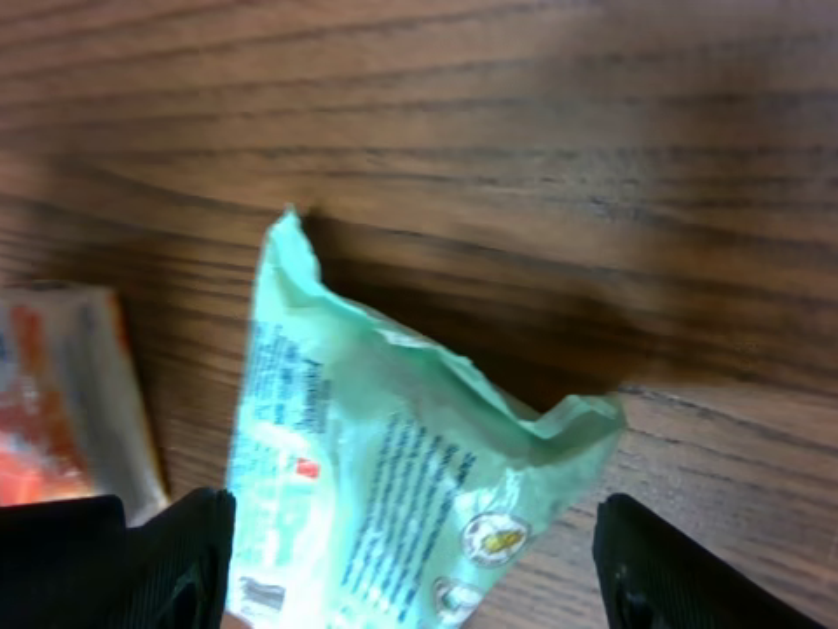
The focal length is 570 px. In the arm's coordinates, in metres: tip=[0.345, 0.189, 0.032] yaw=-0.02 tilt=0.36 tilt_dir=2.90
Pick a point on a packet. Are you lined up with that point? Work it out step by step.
Packet: pixel (405, 477)
Spot straight below the gripper: (433, 489)
Gap right in the picture ≈ -0.006 m
Gap up in the picture ≈ 0.000 m
Picture right, in the arm's axes = (cos(yaw), sin(yaw)) = (cos(-0.02), sin(-0.02)) = (1.000, -0.020)
Picture up, in the arm's axes = (-sin(yaw), cos(yaw)) = (0.020, 1.000)
Move = gap right * picture right + gap up * picture up = -0.006 * (1.000, -0.020) + 0.000 * (0.020, 1.000) = (-0.006, 0.000) m
New position = tip + move = (0.345, 0.189) + (-0.006, 0.000) = (0.339, 0.189) m
Length of the move = sqrt((-0.006)^2 + 0.000^2) = 0.006 m
Lined up (within 0.02 m)? 0.006 < 0.02, so yes
